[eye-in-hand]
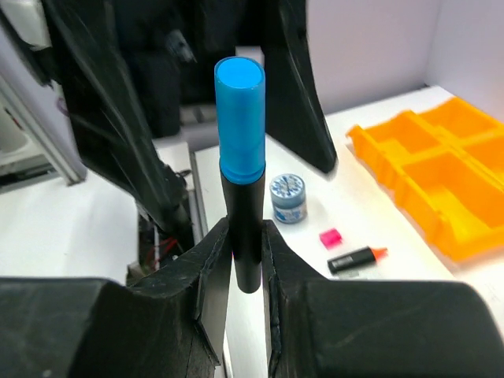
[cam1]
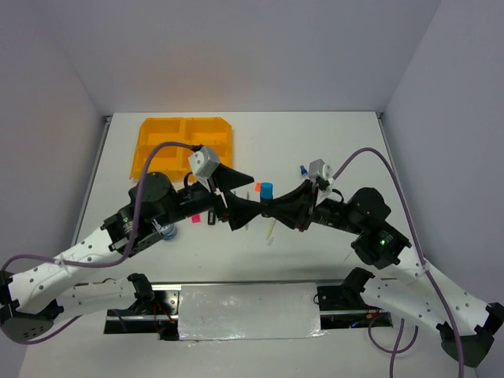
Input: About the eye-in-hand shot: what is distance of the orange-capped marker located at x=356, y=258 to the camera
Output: Approx. 49.6 cm.
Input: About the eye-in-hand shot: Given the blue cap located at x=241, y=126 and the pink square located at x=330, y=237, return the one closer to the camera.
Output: The blue cap.
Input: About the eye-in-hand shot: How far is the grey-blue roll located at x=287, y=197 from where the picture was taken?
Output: Approx. 54.4 cm.
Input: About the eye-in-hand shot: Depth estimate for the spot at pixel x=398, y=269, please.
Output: Approx. 48.5 cm.
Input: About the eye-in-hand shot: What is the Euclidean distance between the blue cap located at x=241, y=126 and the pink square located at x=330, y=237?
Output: Approx. 47.8 cm.
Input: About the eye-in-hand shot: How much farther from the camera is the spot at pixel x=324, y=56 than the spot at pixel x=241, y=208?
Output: Approx. 65.8 cm.
